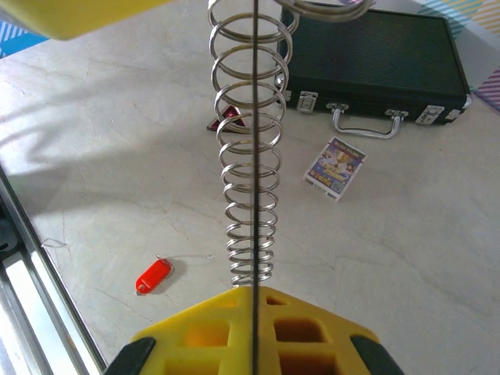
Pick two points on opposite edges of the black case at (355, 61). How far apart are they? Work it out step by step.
True size ≈ 27.0 cm
Edges: (293, 55), (464, 74)
Size in pixels = √((464 - 293)² + (74 - 55)²) = 172 px
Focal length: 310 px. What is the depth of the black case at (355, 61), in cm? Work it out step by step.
Distance from the camera = focal length · true size / size in pixels = 310 · 27.0 / 172 = 48.7 cm
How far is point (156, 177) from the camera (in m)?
0.45
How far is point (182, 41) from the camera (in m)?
0.58
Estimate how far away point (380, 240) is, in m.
0.42
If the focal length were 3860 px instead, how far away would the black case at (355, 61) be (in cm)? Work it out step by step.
Distance from the camera = focal length · true size / size in pixels = 3860 · 27.0 / 172 = 605.9 cm
